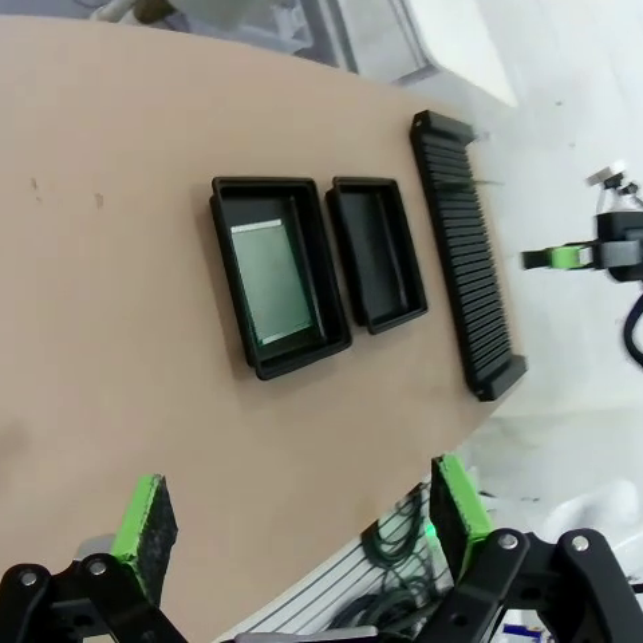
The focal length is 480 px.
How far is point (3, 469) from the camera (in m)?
0.279
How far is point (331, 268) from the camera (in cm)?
50.9
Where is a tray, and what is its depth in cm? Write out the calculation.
Pixel: (292, 324)
Endpoints: (259, 178), (302, 366)
Size in the image = sqrt((302 - 259)^2 + (366 - 178)^2) = 193 px
Actual size: about 18.5 cm
Distance = focal length * actual size / size in the image = 480 * 18.5 / 193 = 46.0 cm
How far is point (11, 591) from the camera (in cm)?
8.1
